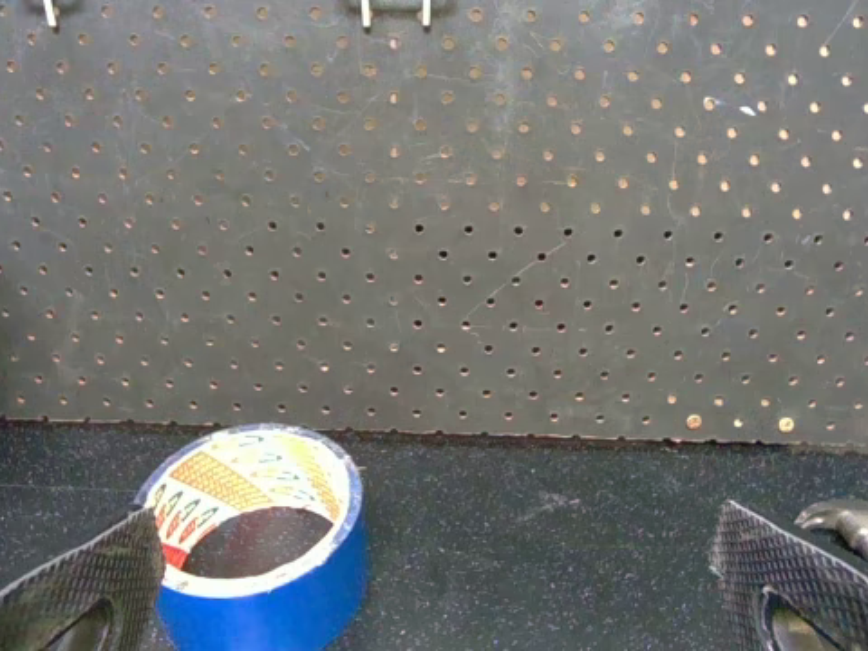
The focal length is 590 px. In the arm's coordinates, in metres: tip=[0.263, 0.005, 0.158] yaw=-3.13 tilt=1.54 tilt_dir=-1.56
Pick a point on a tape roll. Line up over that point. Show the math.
Tape roll: at (270, 588)
Going straight down, the gripper lands: below the picture
Offset right in the picture ~ -0.055 m
Offset up in the picture ~ 0.055 m
Picture right, in the arm's axes = (cos(yaw), sin(yaw)) = (cos(-3.13), sin(-3.13)) = (-1.000, -0.012)
Picture up, in the arm's axes = (-sin(yaw), cos(yaw)) = (0.012, -1.000)
Move = offset right * picture right + offset up * picture up = -0.055 * (-1.000, -0.012) + 0.055 * (0.012, -1.000) = (0.056, -0.054) m
Goal = tip + move = (0.263, 0.005) + (0.056, -0.054) = (0.319, -0.049) m
Distance to move = sqrt(0.056**2 + (-0.054)**2) = 0.078 m
Lined up to begin with (within 0.02 m)? 0.078 >= 0.02, so no
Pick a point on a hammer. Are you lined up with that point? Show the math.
Hammer: at (867, 525)
Going straight down, the gripper lands: below the picture
Offset right in the picture ~ 0.189 m
Offset up in the picture ~ 0.113 m
Picture right, in the arm's axes = (cos(yaw), sin(yaw)) = (cos(-3.13), sin(-3.13)) = (-1.000, -0.012)
Picture up, in the arm's axes = (-sin(yaw), cos(yaw)) = (0.012, -1.000)
Move = offset right * picture right + offset up * picture up = 0.189 * (-1.000, -0.012) + 0.113 * (0.012, -1.000) = (-0.188, -0.115) m
Goal = tip + move = (0.263, 0.005) + (-0.188, -0.115) = (0.075, -0.110) m
Distance to move = sqrt((-0.188)**2 + (-0.115)**2) = 0.220 m
Lined up (within 0.02 m)? 0.220 >= 0.02, so no
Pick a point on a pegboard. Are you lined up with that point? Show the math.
Pegboard: at (442, 235)
Going straight down, the gripper lands: below the picture
Offset right in the picture ~ 0.000 m
Offset up in the picture ~ 0.216 m
Picture right, in the arm's axes = (cos(yaw), sin(yaw)) = (cos(-3.13), sin(-3.13)) = (-1.000, -0.012)
Picture up, in the arm's axes = (-sin(yaw), cos(yaw)) = (0.012, -1.000)
Move = offset right * picture right + offset up * picture up = 0.000 * (-1.000, -0.012) + 0.216 * (0.012, -1.000) = (0.003, -0.216) m
Goal = tip + move = (0.263, 0.005) + (0.003, -0.216) = (0.266, -0.211) m
Distance to move = sqrt(0.003**2 + (-0.216)**2) = 0.216 m
Lined up (within 0.02 m)? 0.216 >= 0.02, so no
